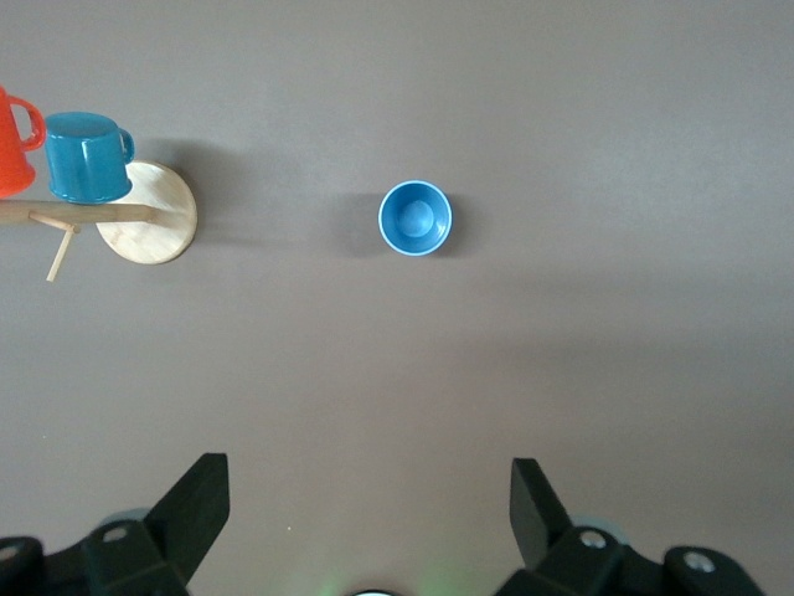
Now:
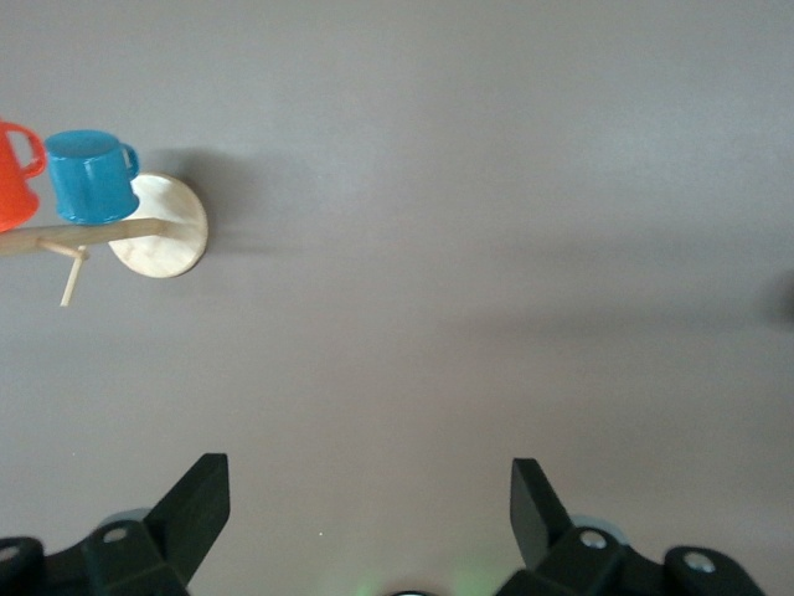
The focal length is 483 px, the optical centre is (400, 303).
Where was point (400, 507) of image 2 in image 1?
[369, 505]
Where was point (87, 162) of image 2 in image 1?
[84, 142]
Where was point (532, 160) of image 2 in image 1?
[514, 172]
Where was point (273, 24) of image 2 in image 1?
[274, 26]
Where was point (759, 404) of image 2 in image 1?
[719, 418]
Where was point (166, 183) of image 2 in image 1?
[159, 171]
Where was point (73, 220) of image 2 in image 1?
[65, 198]
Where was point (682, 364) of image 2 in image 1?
[648, 376]
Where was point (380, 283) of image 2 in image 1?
[362, 282]
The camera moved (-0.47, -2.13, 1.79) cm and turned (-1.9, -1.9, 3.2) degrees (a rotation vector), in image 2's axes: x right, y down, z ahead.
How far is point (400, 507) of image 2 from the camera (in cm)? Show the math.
Same point in image 1: (369, 505)
Lens distortion: small
Without the rotation = (369, 505) rotated by (1.9, 1.9, -3.2) degrees = (396, 487)
Parallax in y = 487 - 507 = -20 px
Pixels from centre = 487 - 303 = 184 px
Depth = (focal length · move down - pixels from centre · move ahead) / parallax = (483 · (-2.13) - 184 · 1.79) / (-20) = (-1028.79 - 329.36) / (-20) = -1358.15 / (-20) = 67.9 cm
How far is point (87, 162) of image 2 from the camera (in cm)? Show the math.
Same point in image 1: (84, 142)
Lens distortion: small
Without the rotation = (84, 142) rotated by (1.9, 1.9, -3.2) degrees = (94, 145)
Parallax in y = 145 - 162 = -17 px
Pixels from centre = 145 - 303 = -158 px
Depth = (focal length · move down - pixels from centre · move ahead) / parallax = (483 · (-2.13) - (-158) · 1.79) / (-17) = (-1028.79 - (-282.82)) / (-17) = -745.97 / (-17) = 43.9 cm
